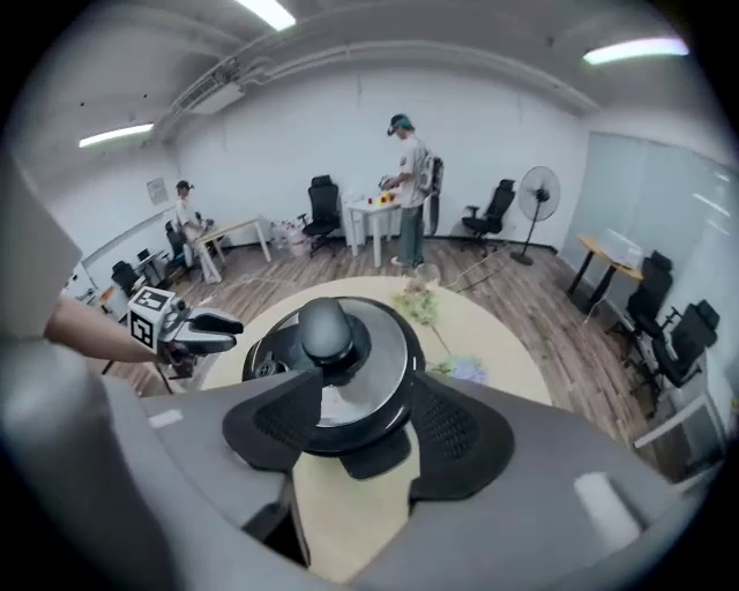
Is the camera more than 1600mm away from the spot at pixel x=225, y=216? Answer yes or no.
Yes.
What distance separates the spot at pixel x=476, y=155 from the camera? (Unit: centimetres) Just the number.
204.1
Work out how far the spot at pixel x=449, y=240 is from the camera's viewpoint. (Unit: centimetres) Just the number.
295.6
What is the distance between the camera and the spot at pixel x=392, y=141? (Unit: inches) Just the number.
84.2
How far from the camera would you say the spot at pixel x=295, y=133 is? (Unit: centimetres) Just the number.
216.0
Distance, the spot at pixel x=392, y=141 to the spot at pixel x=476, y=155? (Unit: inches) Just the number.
52.1
